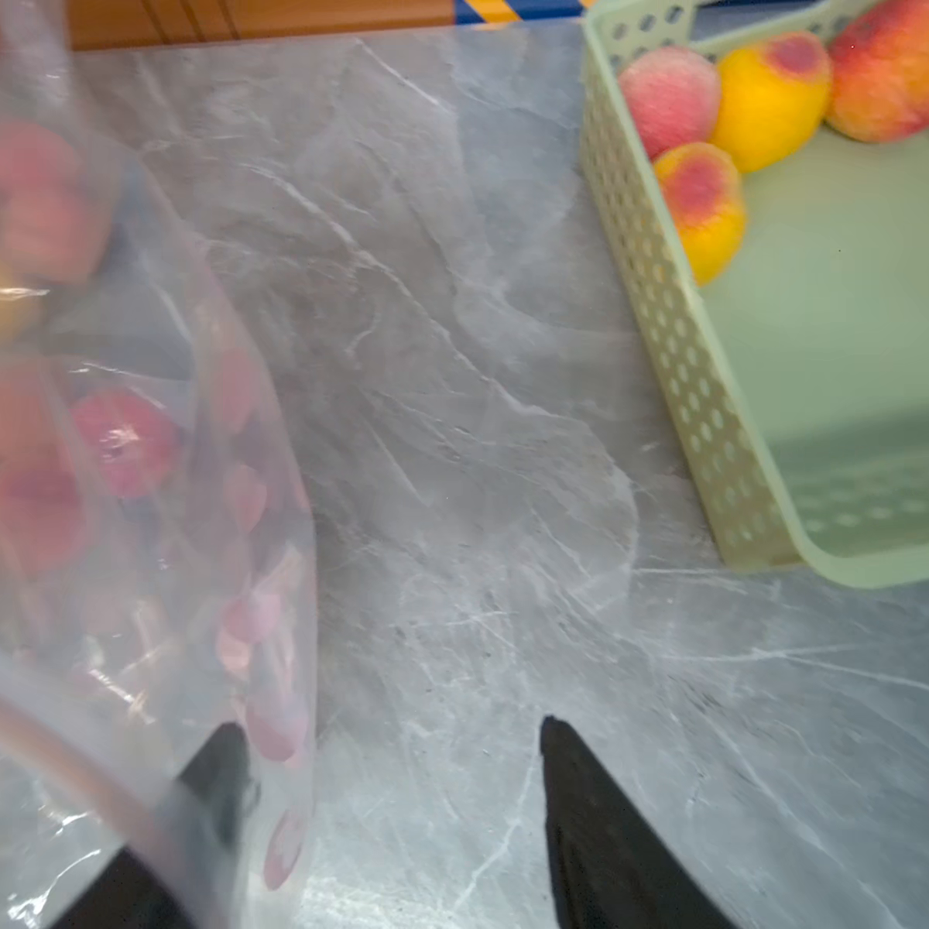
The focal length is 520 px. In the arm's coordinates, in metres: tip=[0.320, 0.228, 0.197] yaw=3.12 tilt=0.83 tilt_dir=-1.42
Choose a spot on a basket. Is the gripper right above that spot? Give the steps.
Basket: pixel (906, 369)
Spot straight below the gripper: (461, 692)
Offset right in the image: about 0.236 m
Offset up in the image: about 0.149 m
Image right, in the arm's axes = (cos(yaw), sin(yaw)) = (cos(3.12), sin(3.12)) = (-1.000, 0.022)
Image up, in the arm's axes = (-sin(yaw), cos(yaw)) = (-0.022, -1.000)
Move = offset right * image right + offset up * image up = 0.236 * (-1.000, 0.022) + 0.149 * (-0.022, -1.000) = (-0.239, -0.144) m
New position = tip + move = (0.320, 0.228) + (-0.239, -0.144) = (0.081, 0.084) m
Distance to move = sqrt((-0.239)^2 + (-0.144)^2) = 0.279 m
Lined up (within 0.02 m)? 0.279 >= 0.02, so no
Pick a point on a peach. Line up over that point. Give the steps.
Peach: pixel (901, 56)
Spot straight below the gripper: (461, 692)
Offset right in the image: about 0.244 m
Offset up in the image: about 0.294 m
Image right, in the arm's axes = (cos(yaw), sin(yaw)) = (cos(3.12), sin(3.12)) = (-1.000, 0.022)
Image up, in the arm's axes = (-sin(yaw), cos(yaw)) = (-0.022, -1.000)
Move = offset right * image right + offset up * image up = 0.244 * (-1.000, 0.022) + 0.294 * (-0.022, -1.000) = (-0.250, -0.289) m
New position = tip + move = (0.320, 0.228) + (-0.250, -0.289) = (0.070, -0.061) m
Distance to move = sqrt((-0.250)^2 + (-0.289)^2) = 0.382 m
Lined up before the move (within 0.02 m)? 0.382 >= 0.02, so no
